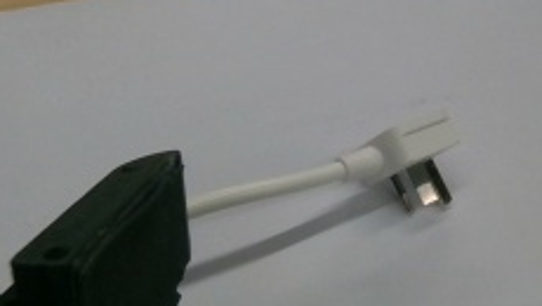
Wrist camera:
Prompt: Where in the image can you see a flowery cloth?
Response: no flowery cloth in this image

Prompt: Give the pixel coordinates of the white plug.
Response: (418, 154)

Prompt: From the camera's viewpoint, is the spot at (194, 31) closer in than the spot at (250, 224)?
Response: no

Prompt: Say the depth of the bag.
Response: not found

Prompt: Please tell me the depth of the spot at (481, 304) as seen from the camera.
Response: 181 millimeters

